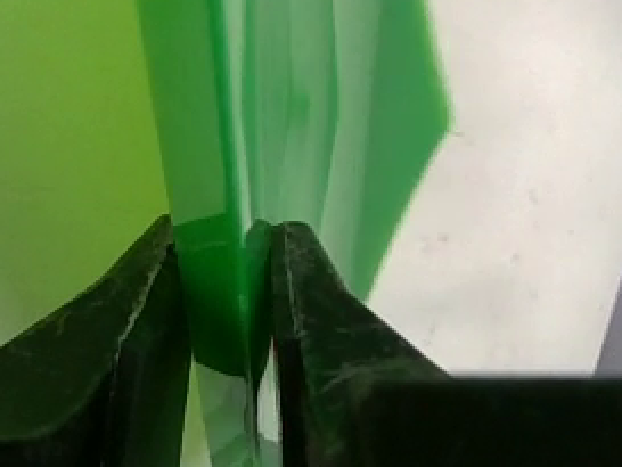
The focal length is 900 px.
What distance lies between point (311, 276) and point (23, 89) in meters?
0.14

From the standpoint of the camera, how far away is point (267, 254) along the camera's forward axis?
0.13 m

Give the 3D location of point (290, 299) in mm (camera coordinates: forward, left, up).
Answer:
(106, 3, -8)

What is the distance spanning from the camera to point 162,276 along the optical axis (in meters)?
0.11

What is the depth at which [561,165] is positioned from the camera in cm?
54.5

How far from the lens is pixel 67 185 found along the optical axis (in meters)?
0.24

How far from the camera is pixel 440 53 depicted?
391 mm

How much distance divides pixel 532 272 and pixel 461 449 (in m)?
0.54

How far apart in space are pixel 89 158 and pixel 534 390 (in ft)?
0.74

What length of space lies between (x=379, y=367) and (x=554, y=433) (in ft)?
0.17

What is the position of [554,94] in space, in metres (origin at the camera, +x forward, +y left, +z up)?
(0.507, -0.137, 0.079)

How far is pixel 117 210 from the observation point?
0.859ft

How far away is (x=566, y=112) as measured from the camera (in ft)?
1.73

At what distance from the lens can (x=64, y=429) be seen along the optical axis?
2.47 inches

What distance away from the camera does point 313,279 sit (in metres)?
0.11

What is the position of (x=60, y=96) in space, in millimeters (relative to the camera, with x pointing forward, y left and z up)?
(234, 67, 37)
